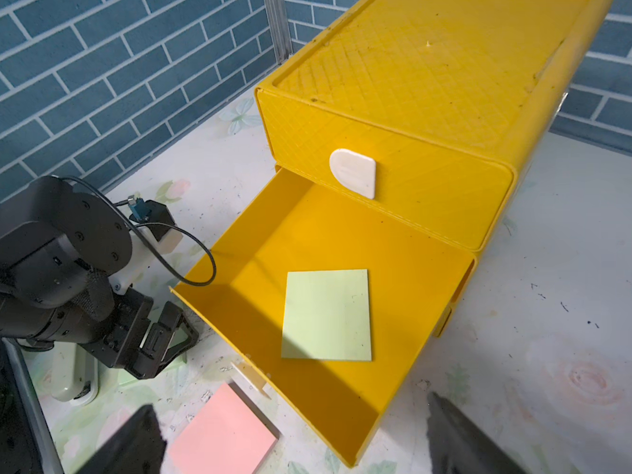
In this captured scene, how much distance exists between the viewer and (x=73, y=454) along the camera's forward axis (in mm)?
317

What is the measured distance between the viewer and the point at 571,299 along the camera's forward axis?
1.196 ft

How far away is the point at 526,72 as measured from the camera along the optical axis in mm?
219

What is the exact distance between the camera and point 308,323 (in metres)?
0.290

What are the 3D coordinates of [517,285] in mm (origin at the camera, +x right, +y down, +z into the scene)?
(219, 49, 379)

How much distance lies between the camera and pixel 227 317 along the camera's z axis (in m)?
0.306

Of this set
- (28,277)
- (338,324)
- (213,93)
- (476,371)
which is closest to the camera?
(28,277)

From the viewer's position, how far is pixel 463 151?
0.181 metres

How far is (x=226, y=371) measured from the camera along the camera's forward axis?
13.87 inches

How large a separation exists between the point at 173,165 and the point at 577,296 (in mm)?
603

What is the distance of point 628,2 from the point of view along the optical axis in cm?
40.7

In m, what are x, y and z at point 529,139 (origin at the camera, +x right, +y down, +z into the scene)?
(0.112, -0.049, 0.182)

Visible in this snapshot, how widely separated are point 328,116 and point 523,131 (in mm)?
111

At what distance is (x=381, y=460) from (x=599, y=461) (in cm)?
17.2

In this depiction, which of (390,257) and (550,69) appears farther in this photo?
(390,257)

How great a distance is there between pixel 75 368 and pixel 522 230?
1.773 ft

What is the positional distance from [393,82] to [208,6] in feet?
1.873

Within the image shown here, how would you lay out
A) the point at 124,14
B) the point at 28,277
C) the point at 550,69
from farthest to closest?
the point at 124,14 → the point at 550,69 → the point at 28,277

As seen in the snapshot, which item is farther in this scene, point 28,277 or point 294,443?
point 294,443

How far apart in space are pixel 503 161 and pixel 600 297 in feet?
0.950

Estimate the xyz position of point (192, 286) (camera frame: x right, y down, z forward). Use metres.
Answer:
(-0.116, 0.043, 0.289)

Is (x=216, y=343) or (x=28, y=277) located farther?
(x=216, y=343)

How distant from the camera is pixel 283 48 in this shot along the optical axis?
2.558 feet
